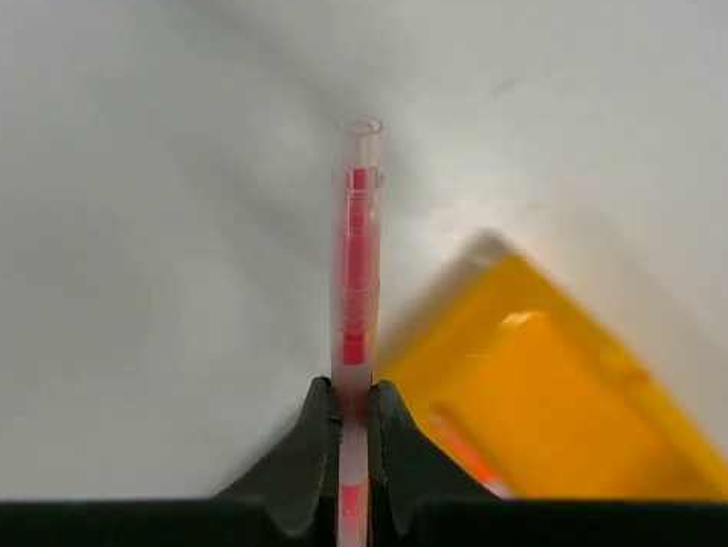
(1) Of pixel (457,424) and pixel (64,40), which sits deeper in the scene?
Solution: Pixel (457,424), it's more distant.
(2) I'm wondering how far pixel (367,74) is from pixel (258,277).
Solution: I get 107 mm.
(3) Checking: how far is pixel (258,277) from my camera right now?
Solution: Close to 295 mm.
(4) What's the depth of pixel (289,181) in this frame?
Solution: Around 284 mm.
(5) Need depth of pixel (154,220) from the camera.
Solution: About 286 mm from the camera.
